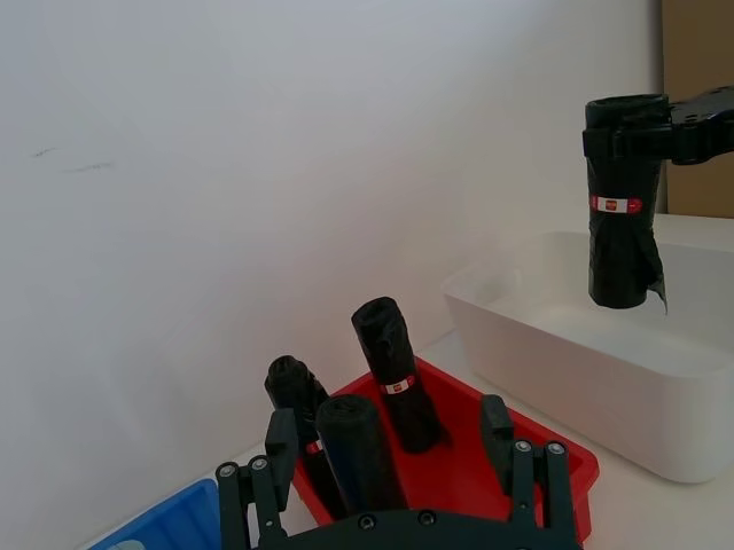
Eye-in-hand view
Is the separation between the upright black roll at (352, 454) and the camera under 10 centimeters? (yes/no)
No.
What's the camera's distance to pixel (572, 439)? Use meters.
Somewhere near 0.410 meters.
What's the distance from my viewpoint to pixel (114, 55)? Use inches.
Its depth is about 15.9 inches.
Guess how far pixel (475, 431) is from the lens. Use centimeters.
The camera is 40.5 centimeters from pixel (475, 431).
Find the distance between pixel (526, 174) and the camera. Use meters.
0.681 meters, roughly.
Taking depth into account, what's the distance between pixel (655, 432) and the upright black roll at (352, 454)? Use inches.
I'd say 9.0 inches.
